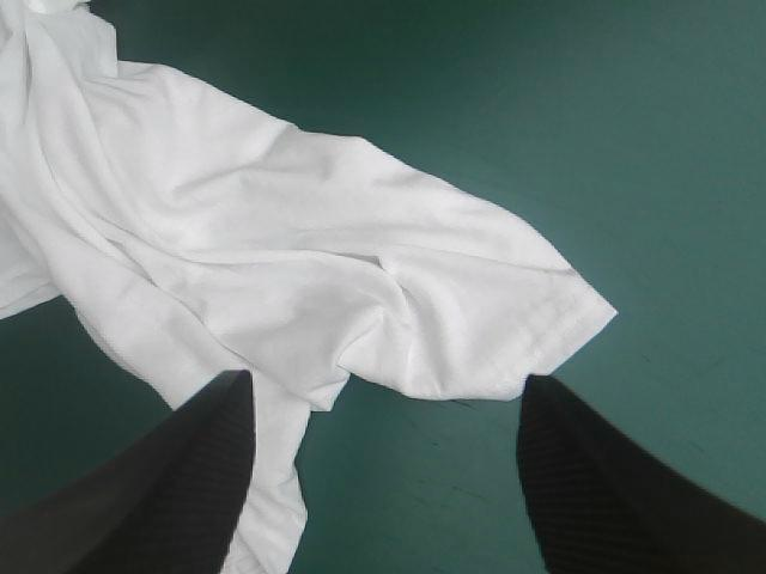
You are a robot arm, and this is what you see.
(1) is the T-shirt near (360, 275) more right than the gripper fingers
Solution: No.
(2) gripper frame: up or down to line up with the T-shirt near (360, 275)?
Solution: Down.
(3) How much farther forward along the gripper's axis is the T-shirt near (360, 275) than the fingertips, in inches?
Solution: 7.6 in.
